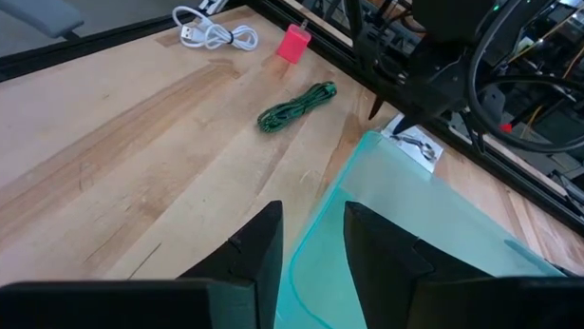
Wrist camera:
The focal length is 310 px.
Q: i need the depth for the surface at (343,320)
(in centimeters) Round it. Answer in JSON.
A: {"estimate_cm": 21}
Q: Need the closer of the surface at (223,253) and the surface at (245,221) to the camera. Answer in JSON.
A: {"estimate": "surface at (223,253)"}
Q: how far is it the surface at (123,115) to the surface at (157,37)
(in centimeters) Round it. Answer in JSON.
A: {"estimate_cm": 13}
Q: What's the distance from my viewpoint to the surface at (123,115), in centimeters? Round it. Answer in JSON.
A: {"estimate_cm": 24}
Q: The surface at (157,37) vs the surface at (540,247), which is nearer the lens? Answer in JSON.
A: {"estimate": "surface at (157,37)"}
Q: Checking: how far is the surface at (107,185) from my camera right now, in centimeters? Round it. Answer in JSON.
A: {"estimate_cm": 20}
